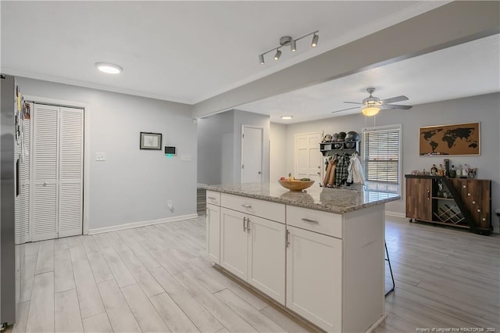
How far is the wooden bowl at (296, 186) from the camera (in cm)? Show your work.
Opposite edges: (278, 182), (314, 182)
Actual span ≈ 33.1 cm
Span in the image = 314 - 278 = 36 px
Focal length ≈ 250 px
Distance from the camera = focal length · actual span / span in the image = 250 · 33.1 / 36 = 229.9 cm
